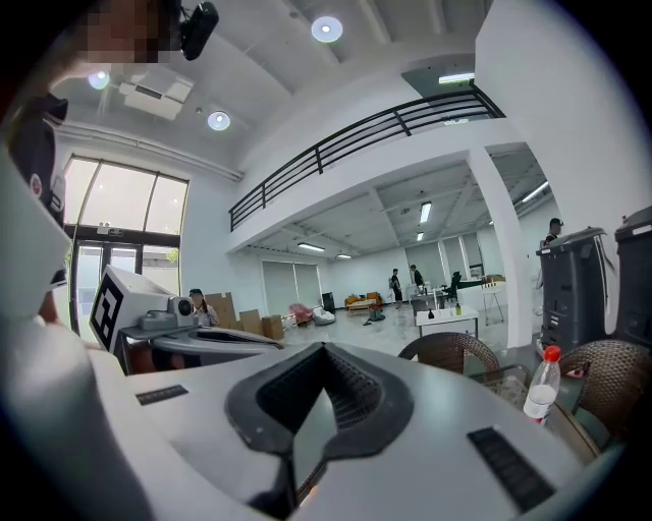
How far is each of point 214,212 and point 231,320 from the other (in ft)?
9.26

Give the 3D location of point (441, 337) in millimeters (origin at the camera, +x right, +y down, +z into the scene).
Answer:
(662, 408, 718)

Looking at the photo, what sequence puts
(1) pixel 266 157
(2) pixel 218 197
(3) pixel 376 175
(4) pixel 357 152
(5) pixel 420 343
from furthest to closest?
(2) pixel 218 197, (1) pixel 266 157, (4) pixel 357 152, (3) pixel 376 175, (5) pixel 420 343

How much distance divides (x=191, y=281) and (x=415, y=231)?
639.8 centimetres

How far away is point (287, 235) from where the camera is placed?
3788 millimetres

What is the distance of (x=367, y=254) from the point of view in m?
5.50

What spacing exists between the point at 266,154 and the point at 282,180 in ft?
4.19

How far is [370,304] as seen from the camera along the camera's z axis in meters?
5.37

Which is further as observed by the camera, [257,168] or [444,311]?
[257,168]

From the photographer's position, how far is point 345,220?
11.249 ft

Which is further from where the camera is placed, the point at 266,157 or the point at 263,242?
the point at 263,242

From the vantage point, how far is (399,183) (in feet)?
7.37

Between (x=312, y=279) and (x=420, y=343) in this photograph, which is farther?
(x=312, y=279)

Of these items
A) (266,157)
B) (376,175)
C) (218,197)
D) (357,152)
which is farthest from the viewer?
(218,197)

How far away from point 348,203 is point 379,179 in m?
0.95

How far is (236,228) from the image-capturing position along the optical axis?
3.28m

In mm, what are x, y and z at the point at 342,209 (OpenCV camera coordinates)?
(322, -1124, 2900)

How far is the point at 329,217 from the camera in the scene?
318.7 centimetres

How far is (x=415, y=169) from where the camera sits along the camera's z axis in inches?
63.23

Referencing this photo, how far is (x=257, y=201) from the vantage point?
3157mm

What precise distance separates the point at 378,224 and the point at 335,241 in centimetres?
147.2

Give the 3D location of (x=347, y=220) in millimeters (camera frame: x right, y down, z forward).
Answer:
(495, -1061, 3436)

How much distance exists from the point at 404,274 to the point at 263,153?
558.1 cm
